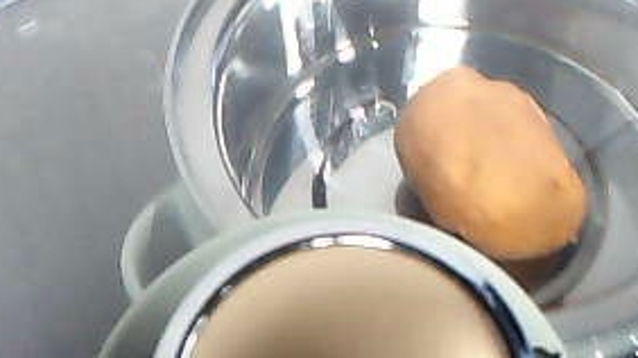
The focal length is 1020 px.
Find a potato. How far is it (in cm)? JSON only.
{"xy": [492, 175], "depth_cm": 42.2}
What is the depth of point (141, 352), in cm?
12.6
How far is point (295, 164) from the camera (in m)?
0.42
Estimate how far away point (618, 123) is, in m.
0.41
